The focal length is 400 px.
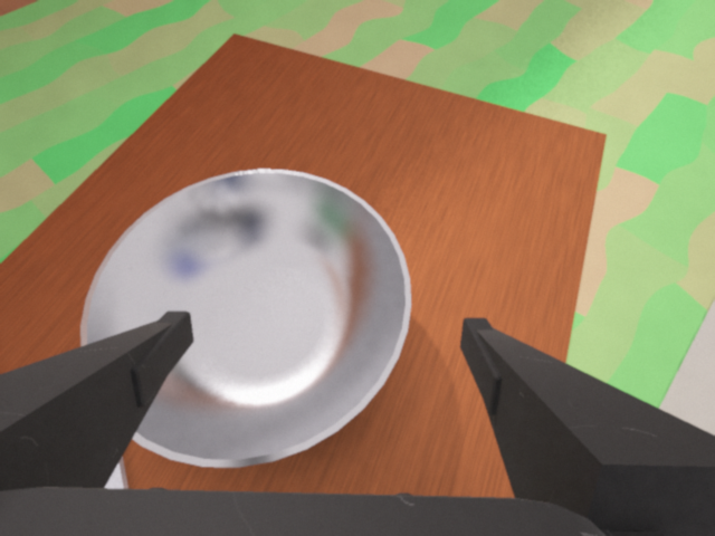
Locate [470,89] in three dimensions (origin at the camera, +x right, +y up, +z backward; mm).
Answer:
(101, 159, -361)

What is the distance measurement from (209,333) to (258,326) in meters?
0.029

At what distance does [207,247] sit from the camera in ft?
0.854

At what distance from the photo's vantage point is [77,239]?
10.99 inches

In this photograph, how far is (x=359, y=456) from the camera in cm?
21.2

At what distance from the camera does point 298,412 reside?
20.6 cm

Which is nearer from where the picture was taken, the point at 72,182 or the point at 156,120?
the point at 72,182

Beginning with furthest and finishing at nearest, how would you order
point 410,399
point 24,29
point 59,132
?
1. point 24,29
2. point 59,132
3. point 410,399

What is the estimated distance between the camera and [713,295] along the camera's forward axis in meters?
0.260

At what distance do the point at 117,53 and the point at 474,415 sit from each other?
44.2 cm

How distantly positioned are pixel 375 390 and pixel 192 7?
44.8 cm

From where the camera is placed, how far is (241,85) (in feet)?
1.189

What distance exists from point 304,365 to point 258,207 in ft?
0.352

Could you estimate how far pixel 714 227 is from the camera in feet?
0.940

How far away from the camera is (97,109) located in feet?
1.135

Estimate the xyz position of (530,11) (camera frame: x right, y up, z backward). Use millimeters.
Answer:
(181, 269, -424)

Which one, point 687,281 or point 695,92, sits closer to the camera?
point 687,281
